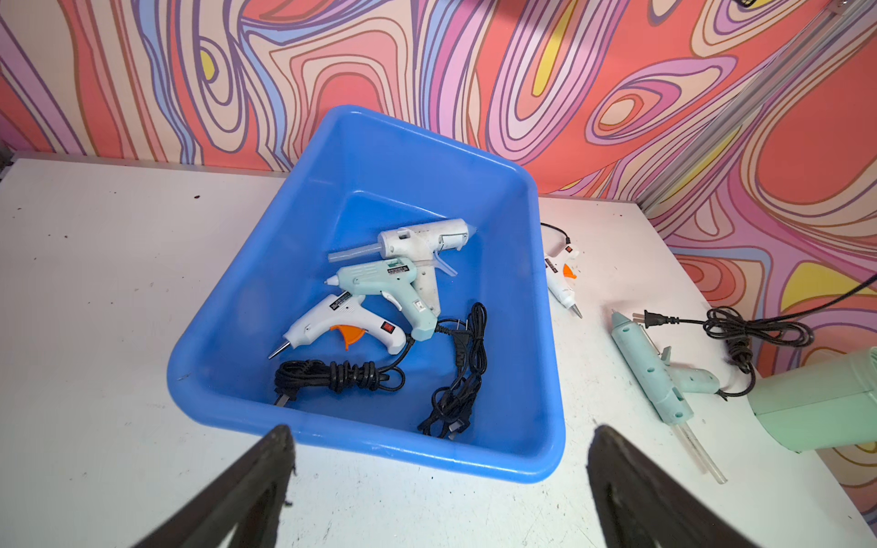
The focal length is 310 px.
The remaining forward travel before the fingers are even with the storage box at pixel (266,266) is 19cm.
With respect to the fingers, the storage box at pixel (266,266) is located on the left.
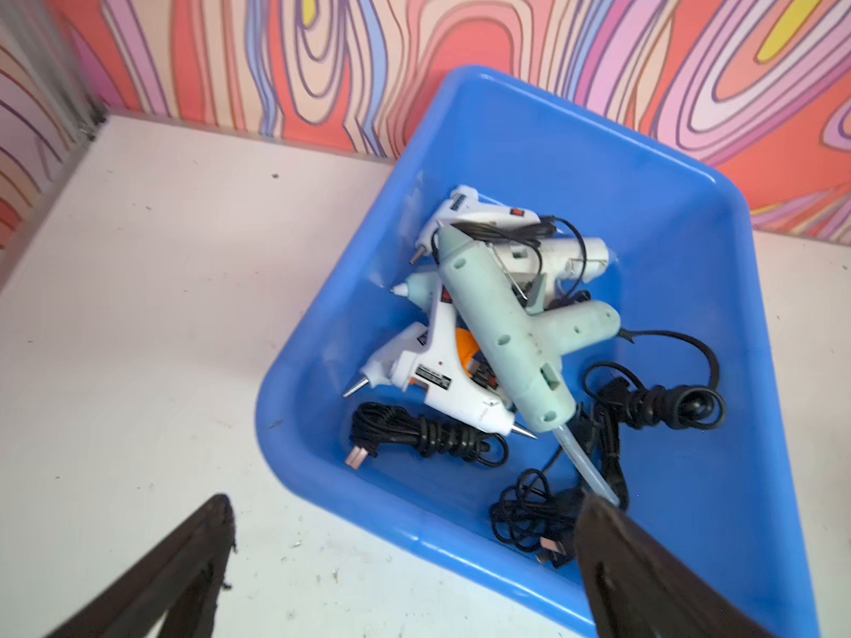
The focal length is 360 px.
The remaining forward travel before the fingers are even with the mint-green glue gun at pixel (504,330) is 17cm.
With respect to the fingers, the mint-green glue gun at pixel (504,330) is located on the right.
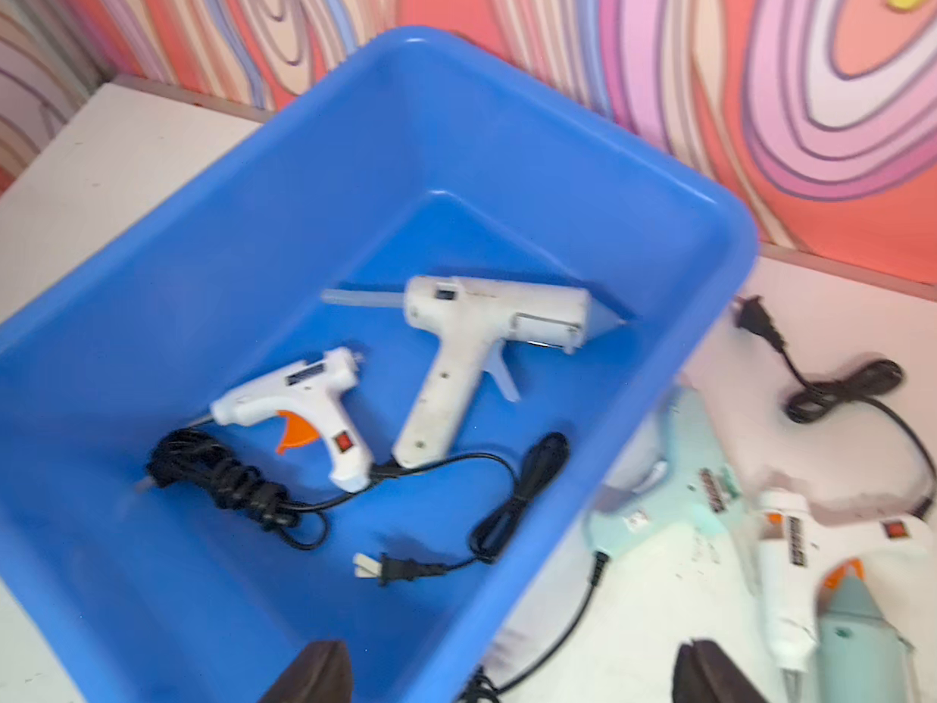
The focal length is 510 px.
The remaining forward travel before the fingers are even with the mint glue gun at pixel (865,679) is 13cm.
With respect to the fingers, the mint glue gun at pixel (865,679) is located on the right.
